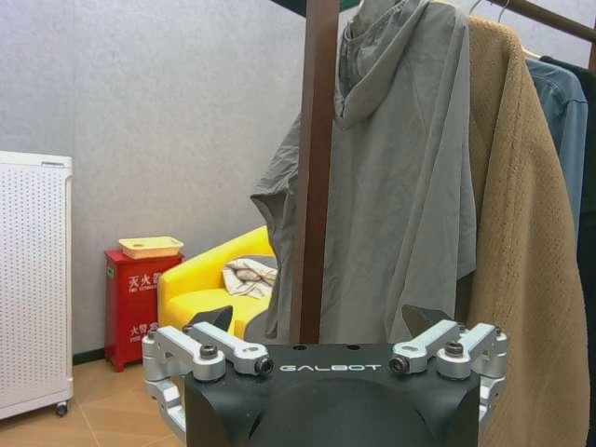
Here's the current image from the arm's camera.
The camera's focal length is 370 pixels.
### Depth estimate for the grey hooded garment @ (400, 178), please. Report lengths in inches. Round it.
18

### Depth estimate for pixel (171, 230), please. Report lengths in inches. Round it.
85

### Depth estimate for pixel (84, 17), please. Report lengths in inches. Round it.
68

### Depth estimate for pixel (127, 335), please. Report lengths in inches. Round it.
70

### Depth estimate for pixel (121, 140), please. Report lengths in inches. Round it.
75

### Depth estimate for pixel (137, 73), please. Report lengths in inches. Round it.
75

